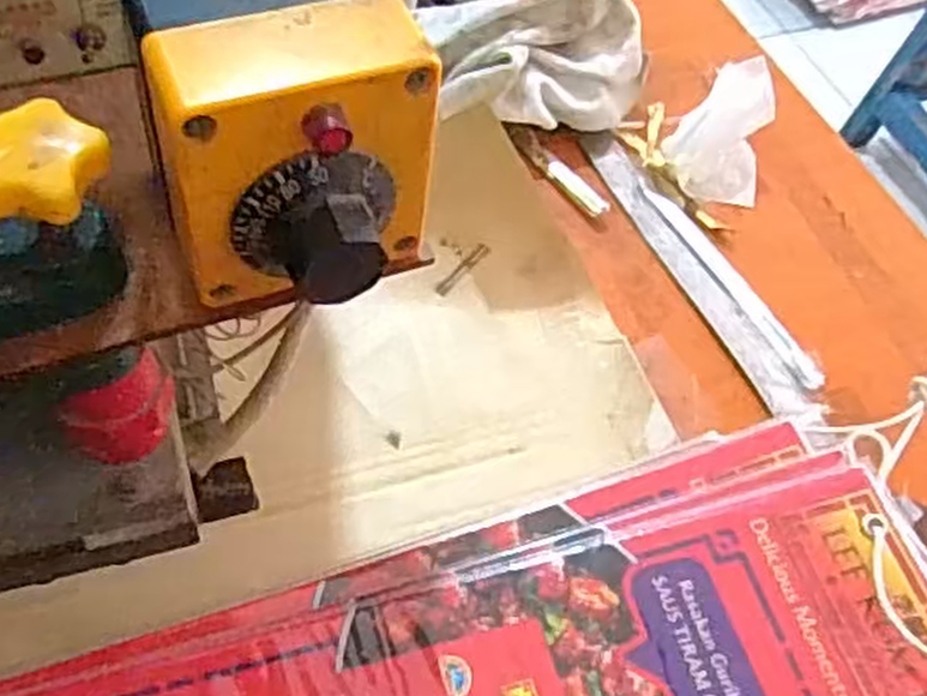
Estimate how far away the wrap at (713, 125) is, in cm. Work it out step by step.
Edges: (749, 58), (714, 205)
Real span ≈ 9.4 cm
Span in the image = sqrt((749 - 714)^2 + (205 - 58)^2) = 151 px
Focal length ≈ 960 px
Depth = focal length * real span / span in the image = 960 * 9.4 / 151 = 59.8 cm
